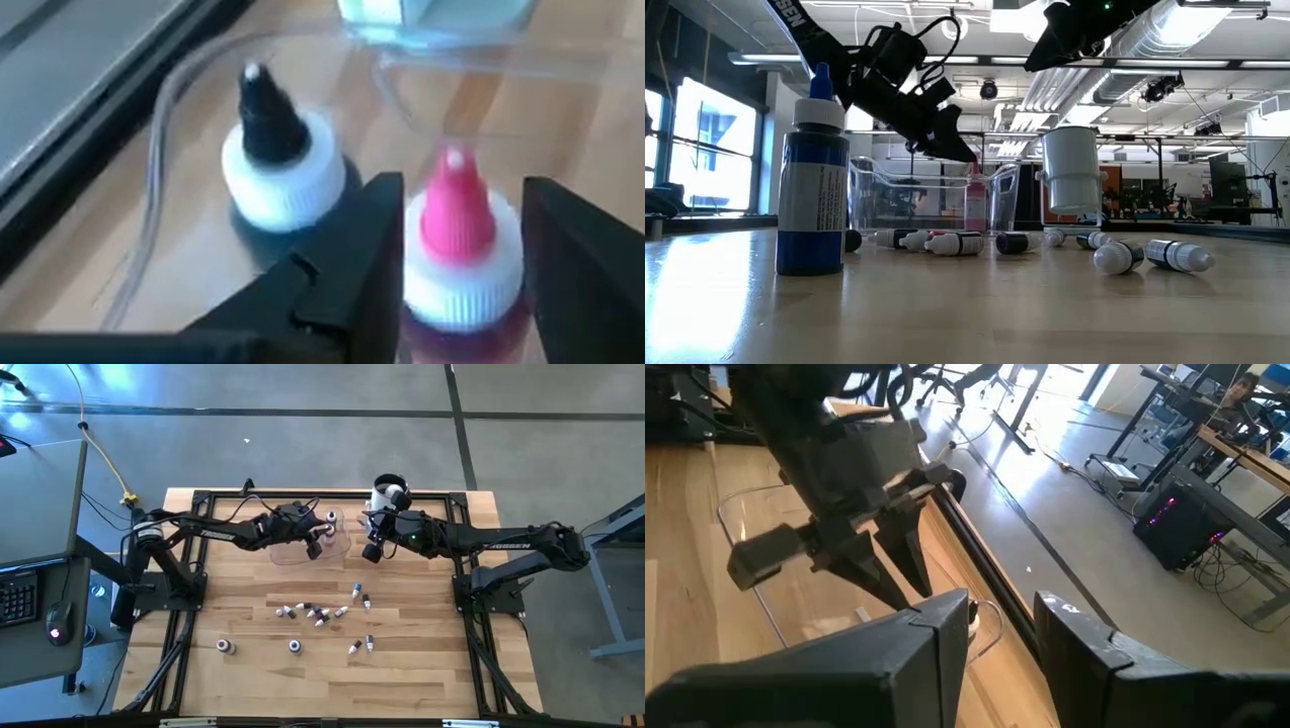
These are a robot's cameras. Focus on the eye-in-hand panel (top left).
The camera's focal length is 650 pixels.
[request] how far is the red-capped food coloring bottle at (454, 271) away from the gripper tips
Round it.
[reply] 1 cm
